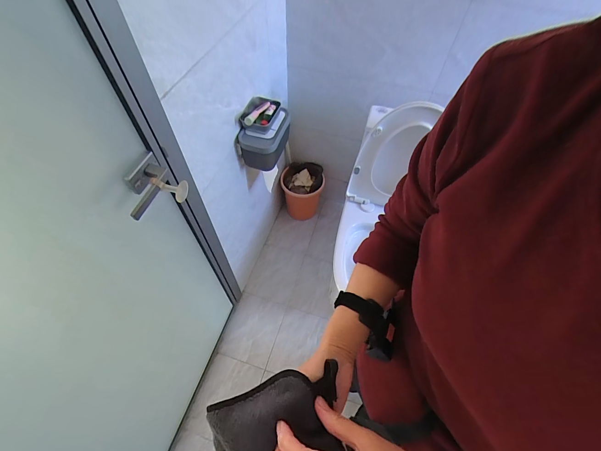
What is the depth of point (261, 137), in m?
0.923
